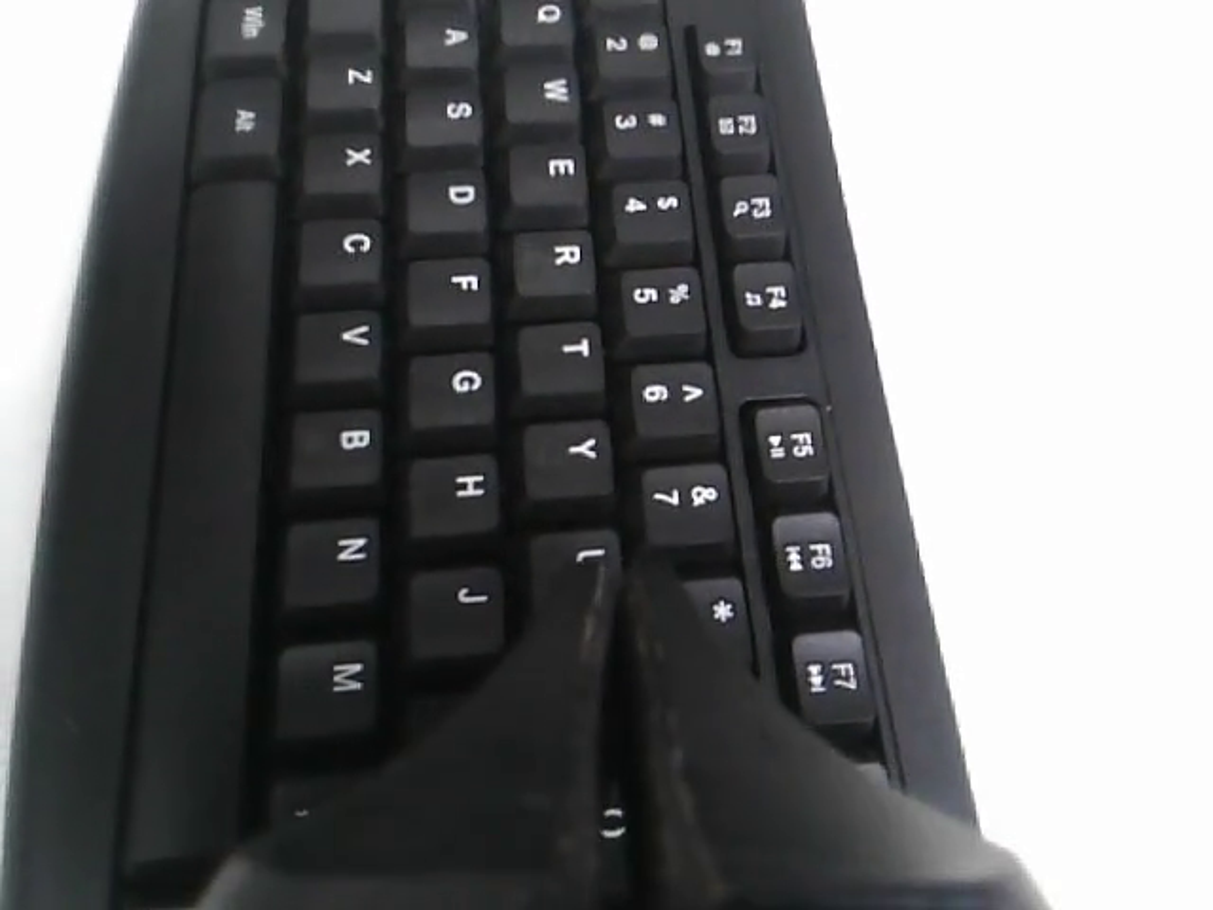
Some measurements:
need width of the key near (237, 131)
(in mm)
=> 16 mm
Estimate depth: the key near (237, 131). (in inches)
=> 7.0 in
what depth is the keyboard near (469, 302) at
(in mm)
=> 165 mm
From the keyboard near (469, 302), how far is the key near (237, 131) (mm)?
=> 58 mm
